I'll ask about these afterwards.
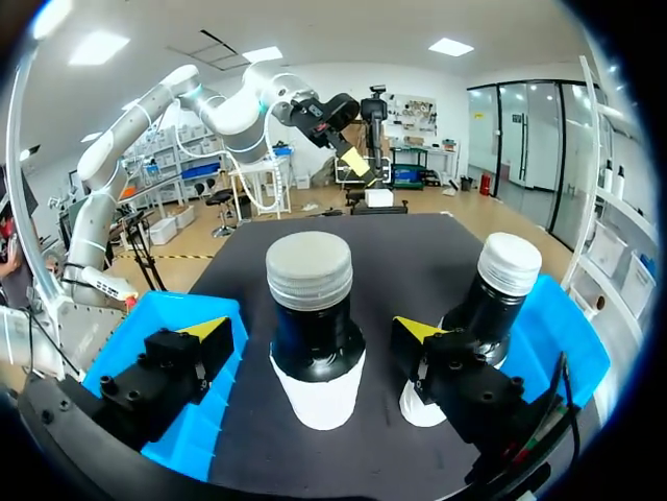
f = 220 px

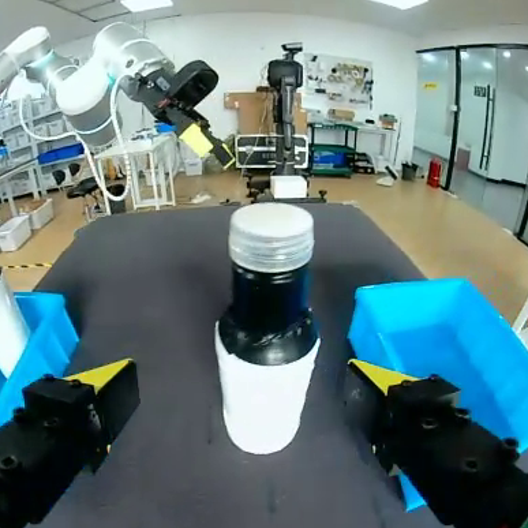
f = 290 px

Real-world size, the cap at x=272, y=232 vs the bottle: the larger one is the bottle.
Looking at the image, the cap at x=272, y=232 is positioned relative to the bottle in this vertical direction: up.
